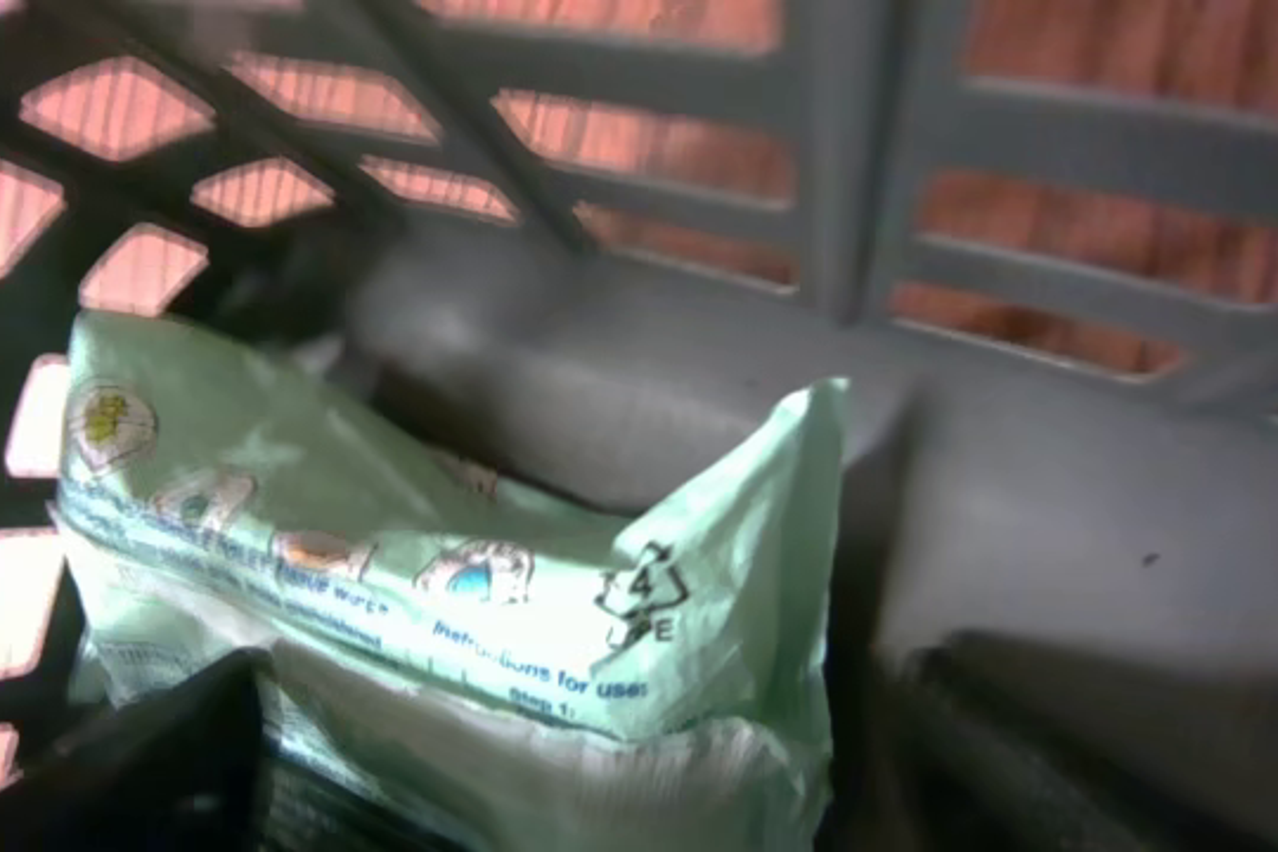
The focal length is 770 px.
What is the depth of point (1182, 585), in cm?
9.1
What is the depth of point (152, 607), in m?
0.101
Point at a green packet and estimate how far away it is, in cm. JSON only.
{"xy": [623, 625], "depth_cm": 6.9}
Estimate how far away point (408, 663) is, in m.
0.078
